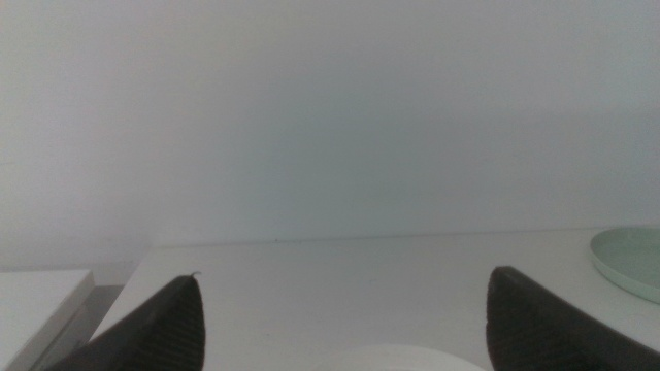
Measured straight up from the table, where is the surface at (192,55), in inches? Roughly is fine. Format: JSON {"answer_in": 10}
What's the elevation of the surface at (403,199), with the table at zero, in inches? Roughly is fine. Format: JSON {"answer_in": 2}
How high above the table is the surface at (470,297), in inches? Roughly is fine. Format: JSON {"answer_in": 0}
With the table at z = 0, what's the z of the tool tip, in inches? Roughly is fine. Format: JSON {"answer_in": 9}
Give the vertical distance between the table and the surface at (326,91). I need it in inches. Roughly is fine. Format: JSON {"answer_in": 8}
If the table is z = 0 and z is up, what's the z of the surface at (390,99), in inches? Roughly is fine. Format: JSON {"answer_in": 8}
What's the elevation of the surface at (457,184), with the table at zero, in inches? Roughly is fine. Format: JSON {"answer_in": 3}
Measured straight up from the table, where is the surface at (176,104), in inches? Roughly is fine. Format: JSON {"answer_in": 8}
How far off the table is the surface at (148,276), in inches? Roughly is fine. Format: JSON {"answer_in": 0}
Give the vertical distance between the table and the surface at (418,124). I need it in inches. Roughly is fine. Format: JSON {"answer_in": 6}
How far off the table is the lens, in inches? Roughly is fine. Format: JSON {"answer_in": 11}
